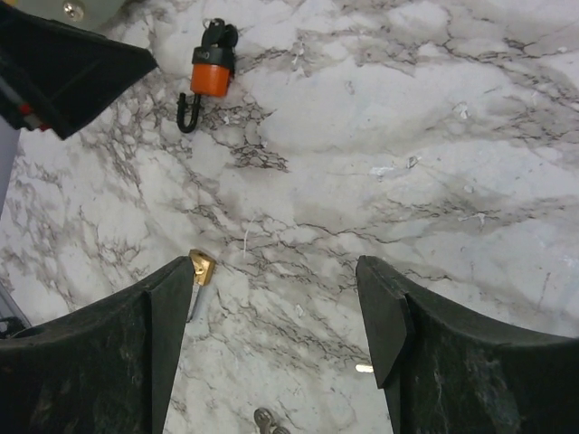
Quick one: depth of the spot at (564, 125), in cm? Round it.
Depth: 20 cm.

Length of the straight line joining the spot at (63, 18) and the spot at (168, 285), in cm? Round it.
46 cm or so.

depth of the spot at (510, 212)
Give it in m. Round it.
That's 0.22 m.

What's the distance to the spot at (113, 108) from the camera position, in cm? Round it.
Somewhere near 45 cm.

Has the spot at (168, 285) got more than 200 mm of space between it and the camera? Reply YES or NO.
NO

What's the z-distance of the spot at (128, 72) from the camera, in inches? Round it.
Estimated at 10 in.

